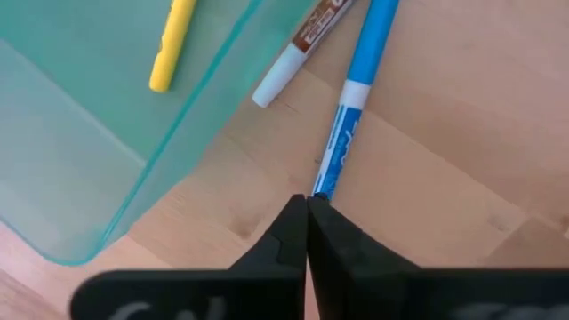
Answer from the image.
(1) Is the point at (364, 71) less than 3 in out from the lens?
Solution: No
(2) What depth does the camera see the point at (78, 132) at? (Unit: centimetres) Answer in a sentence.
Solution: Relative to the camera, the point at (78, 132) sits at a depth of 17.1 cm.
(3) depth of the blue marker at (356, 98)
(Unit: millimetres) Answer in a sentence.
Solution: The depth of the blue marker at (356, 98) is 123 mm.
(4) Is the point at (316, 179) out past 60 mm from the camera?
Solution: Yes
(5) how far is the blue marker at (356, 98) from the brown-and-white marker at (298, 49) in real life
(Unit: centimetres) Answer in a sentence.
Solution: Measured point to point, the brown-and-white marker at (298, 49) and the blue marker at (356, 98) are 3.3 cm apart.
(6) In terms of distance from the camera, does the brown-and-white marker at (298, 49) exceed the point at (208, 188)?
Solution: No
